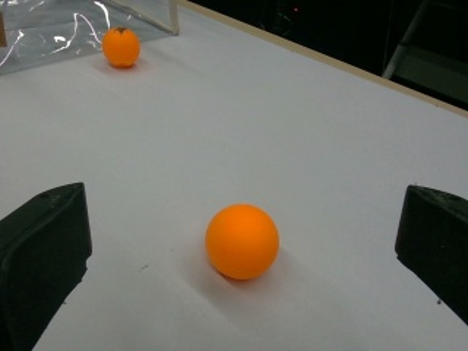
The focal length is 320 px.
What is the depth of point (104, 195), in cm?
21.2
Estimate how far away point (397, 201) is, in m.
0.246
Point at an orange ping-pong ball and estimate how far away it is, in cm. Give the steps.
Location: (240, 233)
Endpoints: (242, 204), (242, 278)
Size in the image = 278 - 204 = 74 px
Actual size ≈ 3.8 cm
Distance = focal length · actual size / size in the image = 320 · 3.8 / 74 = 16.4 cm
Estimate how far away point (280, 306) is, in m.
0.171
